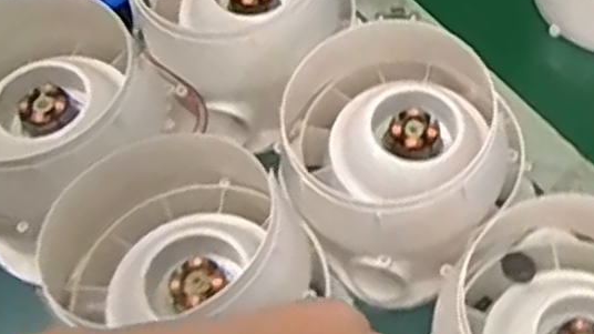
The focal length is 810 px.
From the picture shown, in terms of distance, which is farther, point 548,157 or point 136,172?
point 548,157

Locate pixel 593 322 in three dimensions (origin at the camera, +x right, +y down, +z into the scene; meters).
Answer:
(0.144, 0.076, 0.387)

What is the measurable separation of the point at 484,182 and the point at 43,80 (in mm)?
251

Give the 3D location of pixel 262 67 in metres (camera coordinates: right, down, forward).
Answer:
(-0.019, -0.057, 0.471)

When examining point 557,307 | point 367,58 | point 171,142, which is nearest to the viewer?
point 557,307

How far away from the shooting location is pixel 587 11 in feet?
1.781

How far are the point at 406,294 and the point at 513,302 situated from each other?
0.069 m

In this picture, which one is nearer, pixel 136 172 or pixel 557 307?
pixel 557 307

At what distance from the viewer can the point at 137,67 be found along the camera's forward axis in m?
0.440

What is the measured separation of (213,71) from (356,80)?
87 millimetres

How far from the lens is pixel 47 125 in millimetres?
462

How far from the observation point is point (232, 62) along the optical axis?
0.465 meters

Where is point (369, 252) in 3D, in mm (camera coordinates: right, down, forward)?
(39, 45, 433)

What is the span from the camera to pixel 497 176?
16.89 inches

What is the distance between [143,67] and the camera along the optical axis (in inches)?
17.52

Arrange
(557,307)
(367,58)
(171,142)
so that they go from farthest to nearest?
(367,58), (171,142), (557,307)

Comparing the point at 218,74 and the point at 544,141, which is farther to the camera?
the point at 544,141

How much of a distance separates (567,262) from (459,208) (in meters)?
0.072

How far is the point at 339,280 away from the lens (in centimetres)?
47.0

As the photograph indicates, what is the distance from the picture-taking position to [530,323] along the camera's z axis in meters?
0.387

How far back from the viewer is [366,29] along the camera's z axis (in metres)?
0.453

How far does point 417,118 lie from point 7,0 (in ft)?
0.776

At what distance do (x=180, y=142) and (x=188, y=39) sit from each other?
0.197 ft
